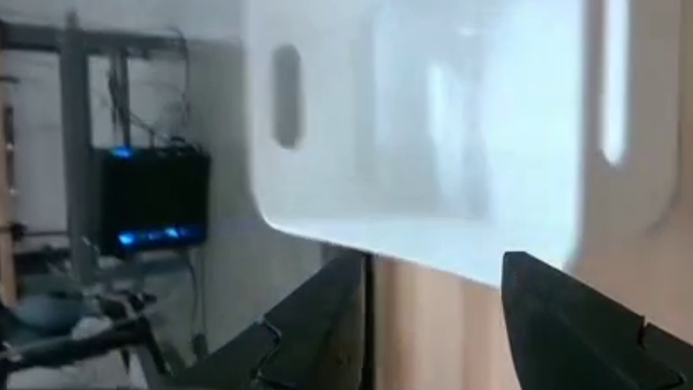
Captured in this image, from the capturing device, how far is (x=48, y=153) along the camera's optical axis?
2.939 metres

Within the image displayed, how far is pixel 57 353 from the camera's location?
3.010m

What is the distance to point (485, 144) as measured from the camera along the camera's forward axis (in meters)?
0.269

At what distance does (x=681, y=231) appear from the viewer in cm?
19.8

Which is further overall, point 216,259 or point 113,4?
point 113,4

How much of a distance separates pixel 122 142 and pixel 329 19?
286.0cm

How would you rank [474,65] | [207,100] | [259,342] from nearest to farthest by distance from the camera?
[259,342] → [474,65] → [207,100]

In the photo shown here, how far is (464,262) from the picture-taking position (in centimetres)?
18.5

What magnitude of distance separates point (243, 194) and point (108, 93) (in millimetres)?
1084

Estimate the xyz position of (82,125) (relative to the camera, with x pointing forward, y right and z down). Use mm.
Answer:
(2679, -1221, -324)

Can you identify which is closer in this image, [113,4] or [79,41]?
[79,41]

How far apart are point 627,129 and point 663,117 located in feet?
0.099

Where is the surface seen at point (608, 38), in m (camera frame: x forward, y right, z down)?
(0.151, 0.074, -0.045)

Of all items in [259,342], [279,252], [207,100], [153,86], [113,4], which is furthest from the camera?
[113,4]

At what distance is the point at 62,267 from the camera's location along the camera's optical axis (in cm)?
292.1

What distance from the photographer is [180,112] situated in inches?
114.87

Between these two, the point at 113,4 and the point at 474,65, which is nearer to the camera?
the point at 474,65

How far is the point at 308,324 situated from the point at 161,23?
3.340 m

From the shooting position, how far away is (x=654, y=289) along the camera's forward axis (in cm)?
20.8

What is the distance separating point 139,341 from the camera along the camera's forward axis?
3.279 m

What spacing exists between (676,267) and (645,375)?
17.0cm

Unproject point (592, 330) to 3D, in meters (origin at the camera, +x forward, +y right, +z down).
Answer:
(0.069, 0.032, 0.018)

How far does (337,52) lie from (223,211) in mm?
2372
